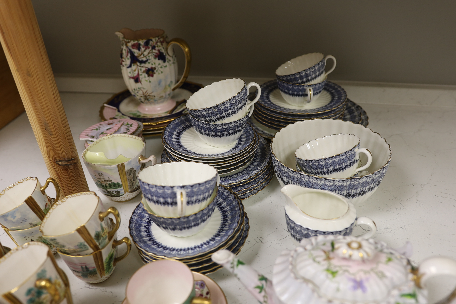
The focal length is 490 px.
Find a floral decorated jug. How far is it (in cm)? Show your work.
Location: (152, 68)
Opposite edges: (142, 29), (162, 111)
Size in pixels = √((162 − 142)² + (111 − 29)²) = 84 px
Physical size ≈ 14.5 cm
Depth = focal length × physical size ÷ size in pixels = 490 × 14.5 ÷ 84 = 84.6 cm
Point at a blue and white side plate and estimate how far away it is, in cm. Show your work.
Location: (191, 243)
Opposite edges: (134, 242), (240, 218)
Size in pixels = √((240 − 134)² + (242 − 218)²) = 109 px
Physical size ≈ 13.1 cm
Depth = focal length × physical size ÷ size in pixels = 490 × 13.1 ÷ 109 = 58.9 cm
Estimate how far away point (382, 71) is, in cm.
93.9
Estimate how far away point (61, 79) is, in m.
1.074
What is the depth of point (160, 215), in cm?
57.0
